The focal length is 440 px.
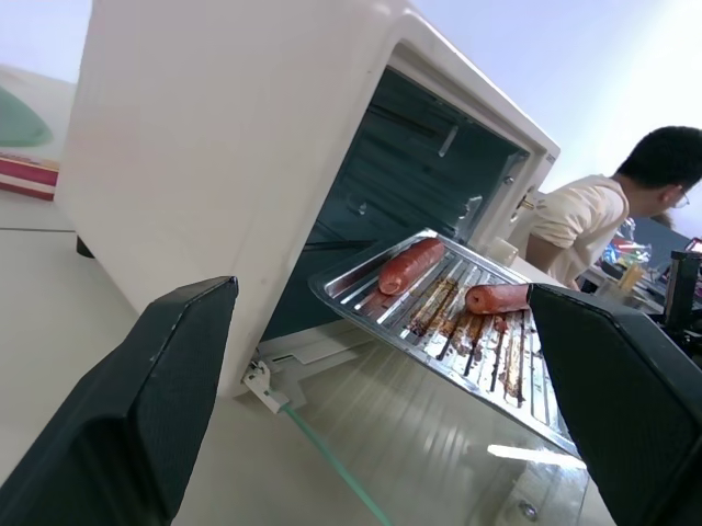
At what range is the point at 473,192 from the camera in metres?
0.430

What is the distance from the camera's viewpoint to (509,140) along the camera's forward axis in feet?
0.974

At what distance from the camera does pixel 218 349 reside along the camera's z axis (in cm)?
9.1

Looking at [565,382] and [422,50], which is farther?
[422,50]

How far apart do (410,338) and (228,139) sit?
0.418 ft

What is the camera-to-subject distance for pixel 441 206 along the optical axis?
453 millimetres

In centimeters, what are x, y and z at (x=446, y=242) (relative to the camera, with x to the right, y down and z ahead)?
(8.4, -1.8, 37.5)

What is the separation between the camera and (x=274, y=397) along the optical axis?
21.0 centimetres

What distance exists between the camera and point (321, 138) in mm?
157

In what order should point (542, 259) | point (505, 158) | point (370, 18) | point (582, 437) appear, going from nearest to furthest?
point (582, 437), point (370, 18), point (505, 158), point (542, 259)

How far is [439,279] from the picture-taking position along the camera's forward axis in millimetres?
299

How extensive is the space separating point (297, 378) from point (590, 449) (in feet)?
0.652

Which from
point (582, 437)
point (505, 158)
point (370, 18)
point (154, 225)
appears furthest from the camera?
point (505, 158)

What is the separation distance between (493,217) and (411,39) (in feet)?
0.925

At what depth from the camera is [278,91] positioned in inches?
6.53

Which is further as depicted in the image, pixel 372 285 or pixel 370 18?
pixel 372 285

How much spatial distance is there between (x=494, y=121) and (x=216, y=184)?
15.9 cm

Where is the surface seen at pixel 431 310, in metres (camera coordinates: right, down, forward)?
(0.048, 0.028, 0.254)

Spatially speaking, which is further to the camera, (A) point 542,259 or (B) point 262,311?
(A) point 542,259

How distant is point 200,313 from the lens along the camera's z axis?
3.15 inches

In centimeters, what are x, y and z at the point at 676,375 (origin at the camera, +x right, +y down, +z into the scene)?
(4.8, 1.6, 6.2)

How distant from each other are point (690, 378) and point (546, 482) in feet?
0.878

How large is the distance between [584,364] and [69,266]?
29.7 cm
